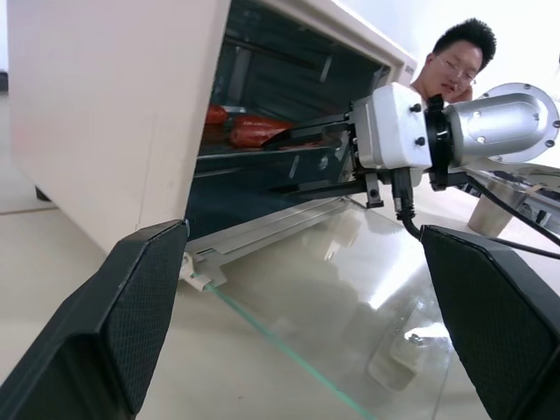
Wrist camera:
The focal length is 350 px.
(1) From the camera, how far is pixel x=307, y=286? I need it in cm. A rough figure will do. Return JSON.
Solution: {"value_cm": 28}
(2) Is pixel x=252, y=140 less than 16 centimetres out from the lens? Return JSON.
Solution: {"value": false}
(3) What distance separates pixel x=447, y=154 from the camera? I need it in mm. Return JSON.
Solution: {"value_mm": 249}
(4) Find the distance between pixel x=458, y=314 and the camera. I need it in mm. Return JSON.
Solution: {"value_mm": 80}
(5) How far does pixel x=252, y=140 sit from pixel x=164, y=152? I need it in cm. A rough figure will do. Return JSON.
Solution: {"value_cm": 15}
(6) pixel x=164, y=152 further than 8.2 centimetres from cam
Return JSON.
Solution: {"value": true}
